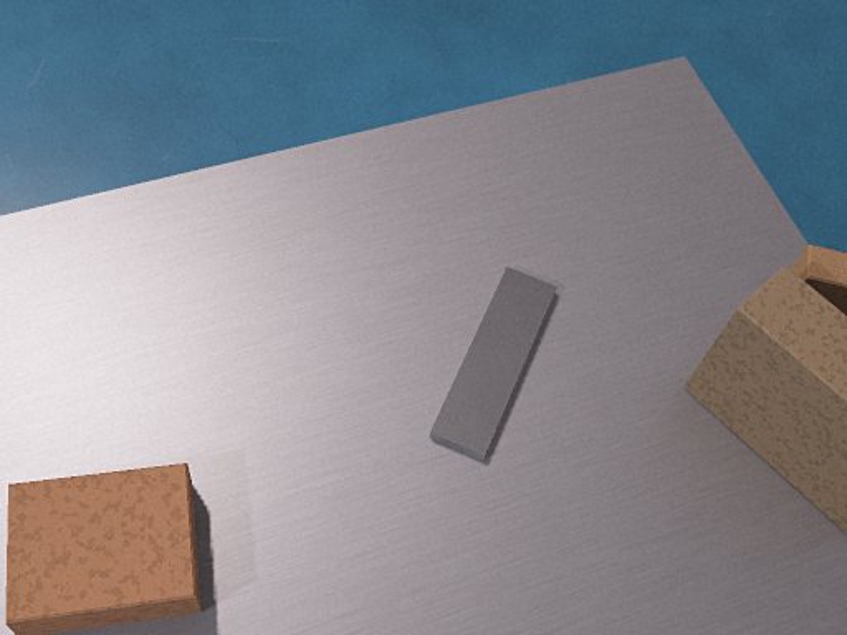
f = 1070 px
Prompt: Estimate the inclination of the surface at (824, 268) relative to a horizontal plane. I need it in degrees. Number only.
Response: 0

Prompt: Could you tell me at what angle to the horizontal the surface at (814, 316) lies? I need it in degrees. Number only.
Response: 0

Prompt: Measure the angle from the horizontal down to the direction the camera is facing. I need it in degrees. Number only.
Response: 59

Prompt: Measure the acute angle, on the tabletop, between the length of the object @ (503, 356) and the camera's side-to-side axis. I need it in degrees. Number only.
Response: 67

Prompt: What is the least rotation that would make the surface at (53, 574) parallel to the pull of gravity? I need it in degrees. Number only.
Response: 90

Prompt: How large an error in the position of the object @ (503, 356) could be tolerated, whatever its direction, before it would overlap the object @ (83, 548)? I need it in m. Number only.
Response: 0.085

